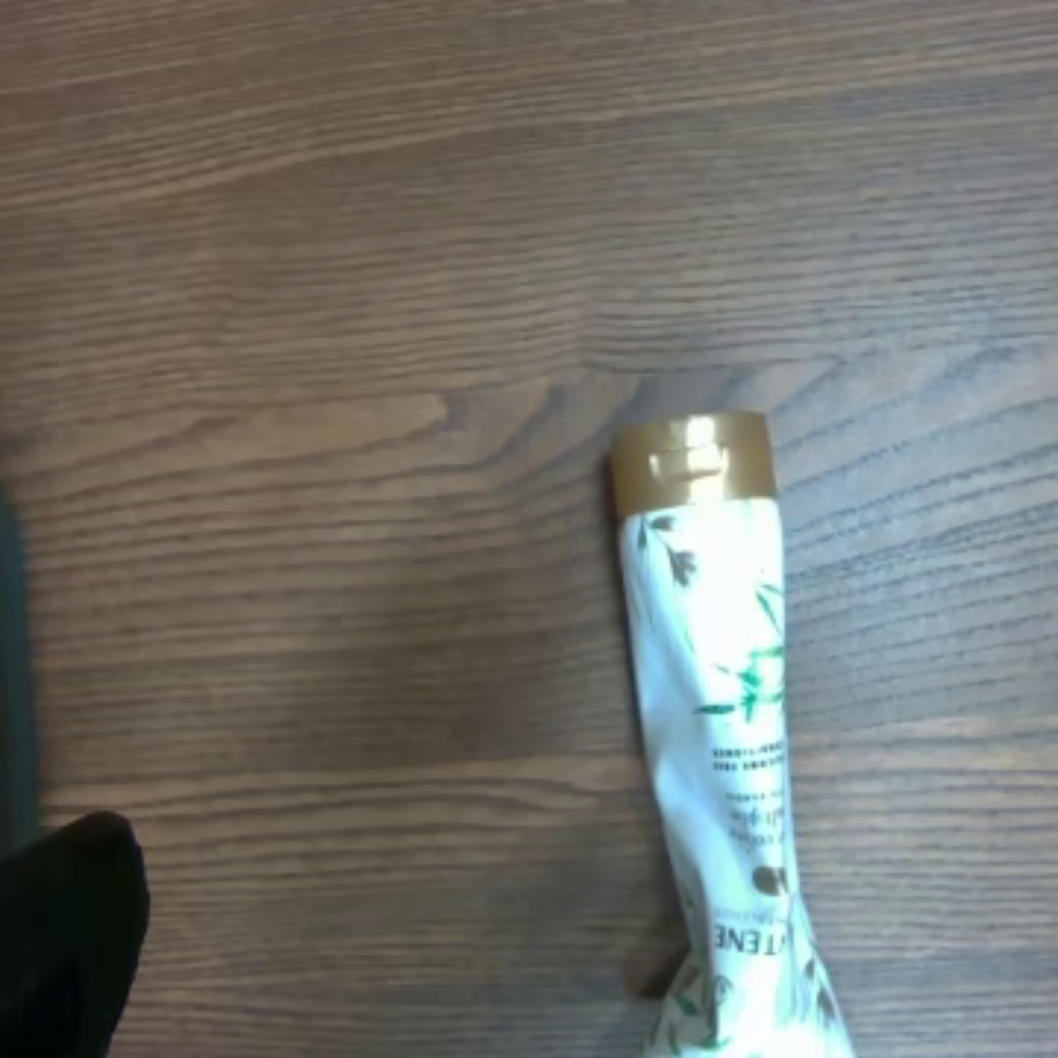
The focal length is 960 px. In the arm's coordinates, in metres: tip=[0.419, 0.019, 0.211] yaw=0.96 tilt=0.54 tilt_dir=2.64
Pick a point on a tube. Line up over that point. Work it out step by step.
Tube: pixel (750, 1003)
Spot straight below the gripper: (663, 704)
Gap right in the picture: about 0.024 m
Gap up in the picture: about -0.076 m
Picture right, in the arm's axes = (cos(yaw), sin(yaw)) = (cos(0.96), sin(0.96)) = (0.574, 0.819)
Picture up, in the arm's axes = (-sin(yaw), cos(yaw)) = (-0.819, 0.574)
Move = gap right * picture right + gap up * picture up = 0.024 * (0.574, 0.819) + (-0.076) * (-0.819, 0.574) = (0.076, -0.024) m
Target = tip + move = (0.419, 0.019) + (0.076, -0.024) = (0.495, -0.005) m
Distance to move = sqrt(0.076^2 + (-0.024)^2) = 0.080 m
Lined up before the move (within 0.02 m)? 0.080 >= 0.02, so no
